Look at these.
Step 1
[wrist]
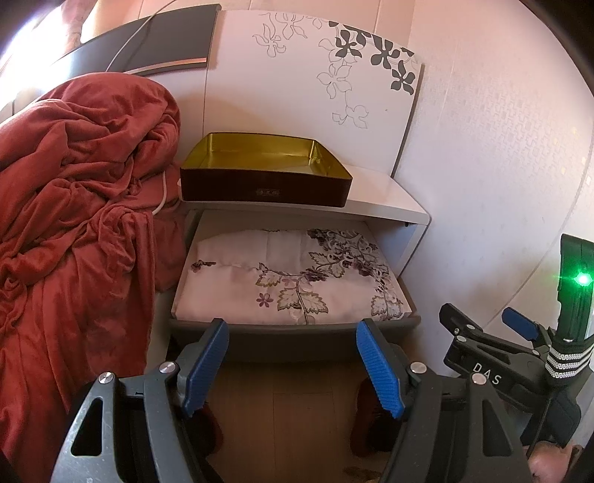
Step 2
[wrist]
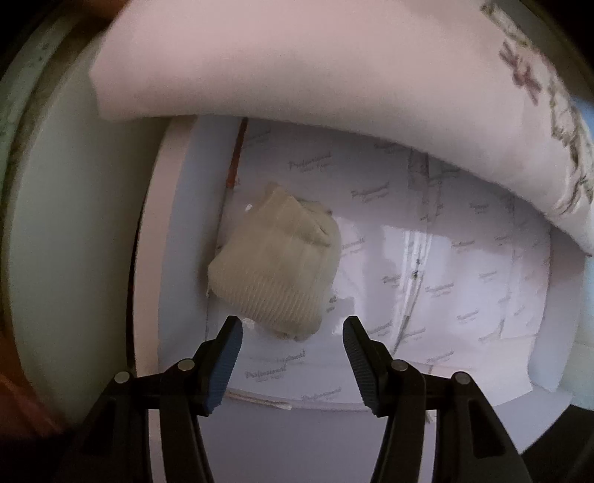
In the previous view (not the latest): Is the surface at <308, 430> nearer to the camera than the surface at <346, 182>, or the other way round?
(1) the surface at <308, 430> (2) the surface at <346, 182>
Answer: 2
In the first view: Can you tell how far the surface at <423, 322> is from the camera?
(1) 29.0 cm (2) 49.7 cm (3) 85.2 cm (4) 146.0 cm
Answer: 2
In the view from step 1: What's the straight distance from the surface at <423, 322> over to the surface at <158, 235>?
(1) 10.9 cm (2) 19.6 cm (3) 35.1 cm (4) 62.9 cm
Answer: 4
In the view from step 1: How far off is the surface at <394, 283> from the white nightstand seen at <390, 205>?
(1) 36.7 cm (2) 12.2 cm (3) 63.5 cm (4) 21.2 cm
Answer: 4
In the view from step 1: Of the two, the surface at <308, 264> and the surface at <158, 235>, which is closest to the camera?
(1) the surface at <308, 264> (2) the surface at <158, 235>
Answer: 2
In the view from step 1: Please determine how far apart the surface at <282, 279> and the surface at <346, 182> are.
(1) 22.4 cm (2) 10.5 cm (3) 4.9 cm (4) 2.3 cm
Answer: 1
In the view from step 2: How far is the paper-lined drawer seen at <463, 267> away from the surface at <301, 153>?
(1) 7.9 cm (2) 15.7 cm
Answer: 2
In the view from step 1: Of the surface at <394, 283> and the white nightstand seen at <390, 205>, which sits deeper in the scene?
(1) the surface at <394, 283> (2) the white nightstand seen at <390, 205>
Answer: 1
